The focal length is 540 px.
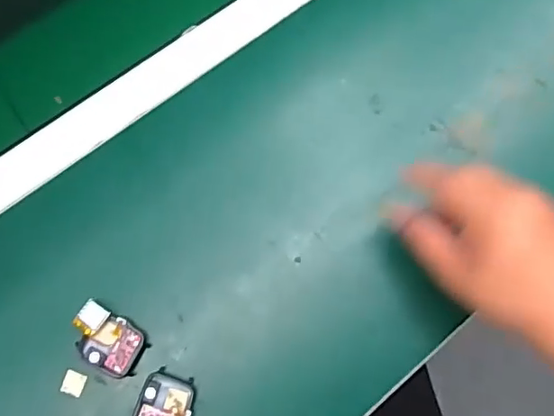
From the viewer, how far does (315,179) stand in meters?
0.46

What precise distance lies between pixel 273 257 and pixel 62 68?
249mm

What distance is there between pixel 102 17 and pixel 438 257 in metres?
0.36

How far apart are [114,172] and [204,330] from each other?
151 millimetres

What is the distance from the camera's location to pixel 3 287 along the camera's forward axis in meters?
0.43

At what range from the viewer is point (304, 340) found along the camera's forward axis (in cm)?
43.4

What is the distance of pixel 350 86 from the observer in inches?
18.52

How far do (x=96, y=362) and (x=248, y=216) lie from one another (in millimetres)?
160

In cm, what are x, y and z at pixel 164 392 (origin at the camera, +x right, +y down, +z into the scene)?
(-8.3, 13.4, 40.4)

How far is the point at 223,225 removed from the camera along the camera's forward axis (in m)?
0.45

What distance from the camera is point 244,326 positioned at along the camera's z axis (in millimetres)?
431

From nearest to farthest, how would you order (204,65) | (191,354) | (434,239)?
(434,239) → (191,354) → (204,65)

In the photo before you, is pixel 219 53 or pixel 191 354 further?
pixel 219 53

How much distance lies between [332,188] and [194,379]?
0.19m

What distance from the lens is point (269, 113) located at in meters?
0.47

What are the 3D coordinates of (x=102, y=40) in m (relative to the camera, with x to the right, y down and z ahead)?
(-0.161, -0.155, 0.483)

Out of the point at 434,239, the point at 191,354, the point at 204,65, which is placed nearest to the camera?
the point at 434,239

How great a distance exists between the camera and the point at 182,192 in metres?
0.45

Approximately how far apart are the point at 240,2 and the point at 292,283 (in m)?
0.26

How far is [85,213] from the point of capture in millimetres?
444

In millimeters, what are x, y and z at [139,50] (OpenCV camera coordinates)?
(-131, -149, 498)

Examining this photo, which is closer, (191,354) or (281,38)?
(191,354)

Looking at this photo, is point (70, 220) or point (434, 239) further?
point (70, 220)
